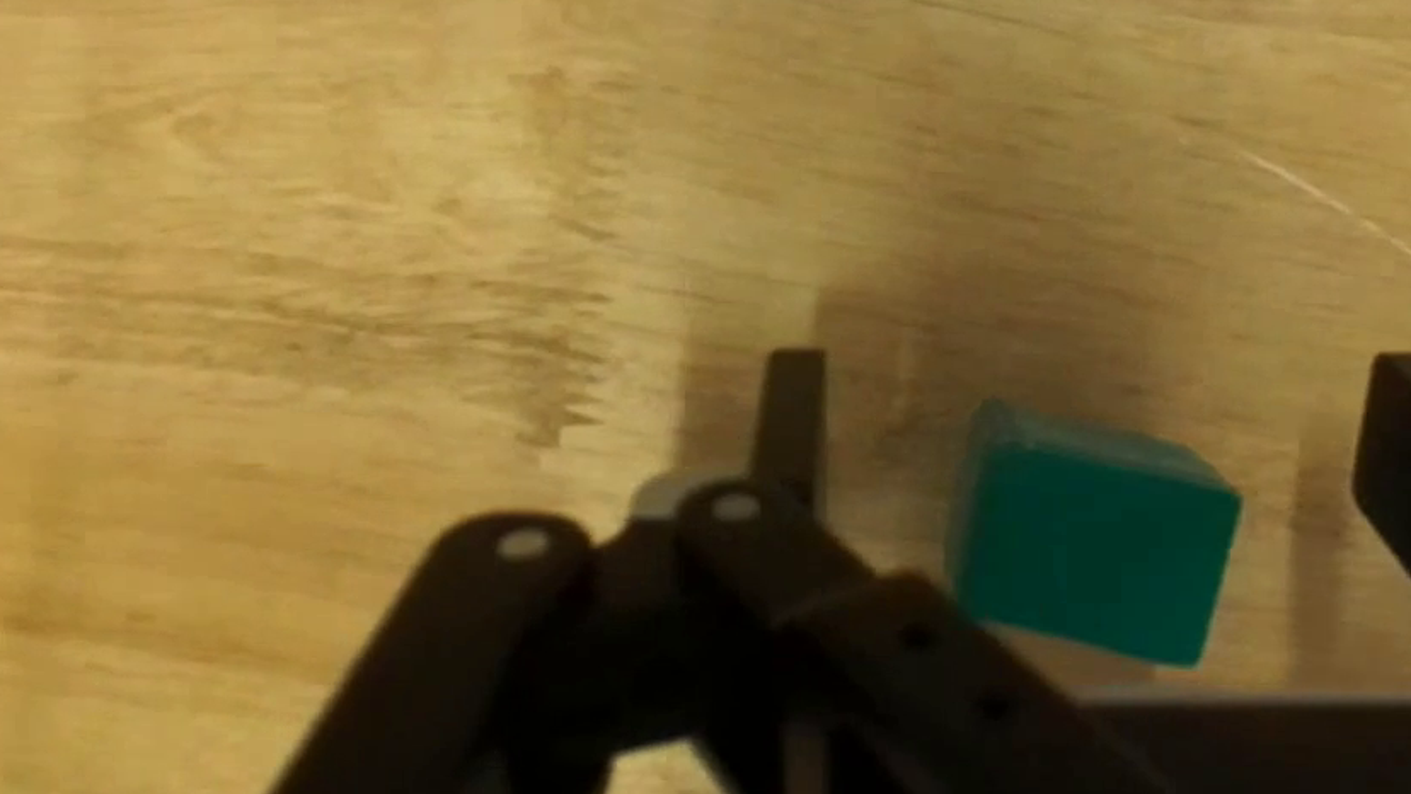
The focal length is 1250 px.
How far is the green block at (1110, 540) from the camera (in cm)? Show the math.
True size ~ 3.6 cm
Edge pixels: (957, 503), (1225, 568)
Size in pixels = sqrt((1225 - 957)**2 + (568 - 503)**2) = 276 px
Distance from the camera = focal length * true size / size in pixels = 1250 * 3.6 / 276 = 16.3 cm
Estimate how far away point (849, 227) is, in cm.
19.1
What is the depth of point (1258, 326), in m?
0.19
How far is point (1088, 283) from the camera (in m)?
0.19
